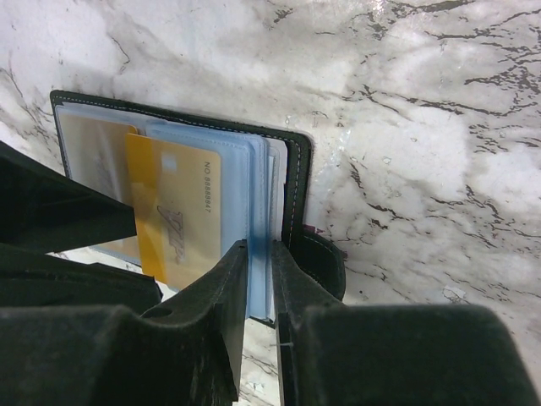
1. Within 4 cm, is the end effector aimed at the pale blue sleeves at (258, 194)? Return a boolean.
true
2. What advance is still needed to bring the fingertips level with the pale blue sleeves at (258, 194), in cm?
1.4 cm
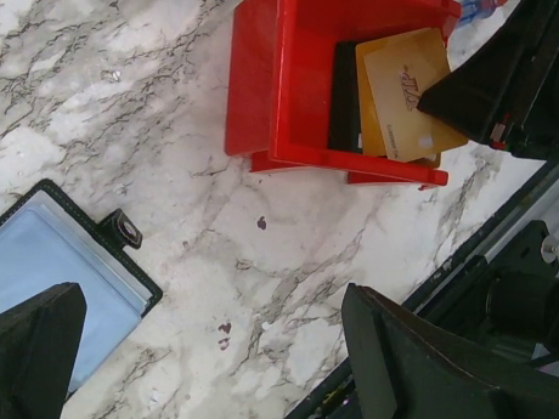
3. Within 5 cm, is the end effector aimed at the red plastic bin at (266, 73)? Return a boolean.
true
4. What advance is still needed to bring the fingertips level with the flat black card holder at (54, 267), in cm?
8.0 cm
